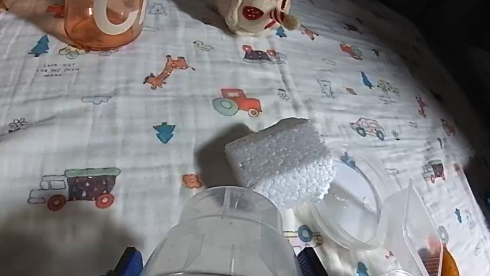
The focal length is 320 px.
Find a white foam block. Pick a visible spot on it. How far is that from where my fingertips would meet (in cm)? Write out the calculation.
Where the fingertips would meet: at (216, 256), depth: about 13.1 cm
White foam block: at (285, 162), depth: about 19.9 cm
Forward = object depth - fingertip depth = 19.9 - 13.1 = 6.8 cm
Right of the fingertips: about 4.4 cm
Down from the fingertips: about -4.1 cm
Distance = sqrt(forward^2 + right^2 + down^2) = sqrt(6.8^2 + 4.4^2 + (-4.1)^2) = 9.1 cm
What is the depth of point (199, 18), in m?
0.319
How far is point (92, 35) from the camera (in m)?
0.232
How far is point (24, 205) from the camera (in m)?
0.164
